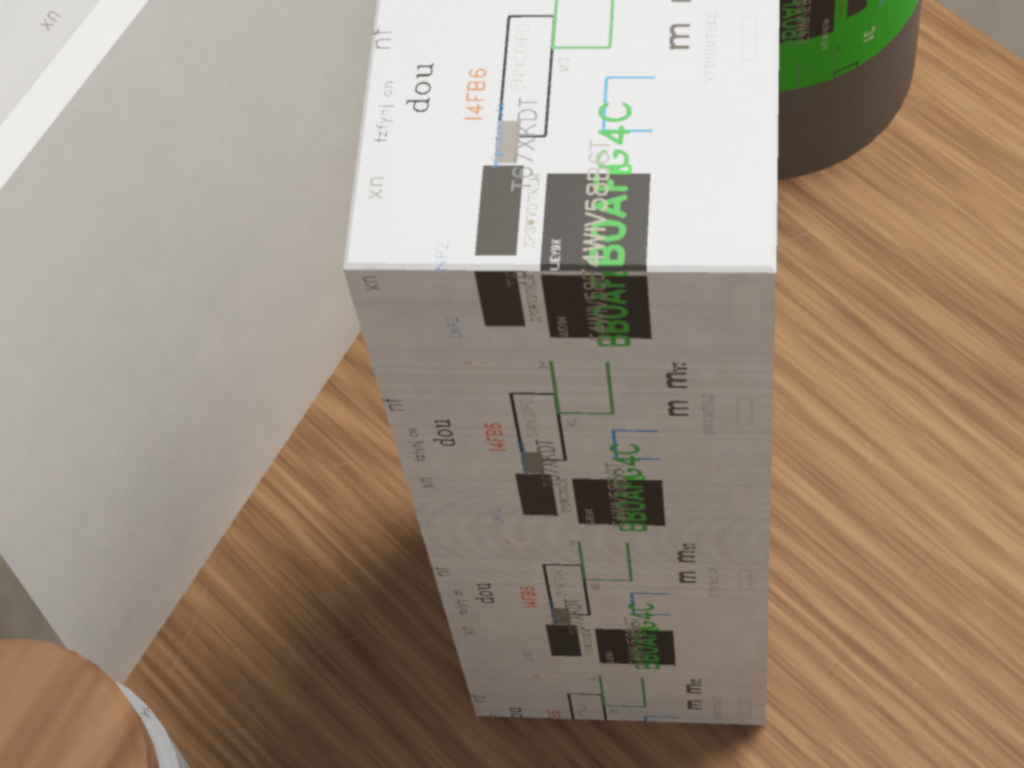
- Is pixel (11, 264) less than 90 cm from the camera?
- yes
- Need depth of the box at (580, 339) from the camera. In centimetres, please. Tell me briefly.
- The box at (580, 339) sits 36.5 cm from the camera.
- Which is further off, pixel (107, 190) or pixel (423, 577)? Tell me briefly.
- Of pixel (107, 190) and pixel (423, 577), the one farther from the camera is pixel (423, 577).
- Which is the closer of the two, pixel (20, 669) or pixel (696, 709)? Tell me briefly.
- Of pixel (20, 669) and pixel (696, 709), nearest the camera position is pixel (20, 669).
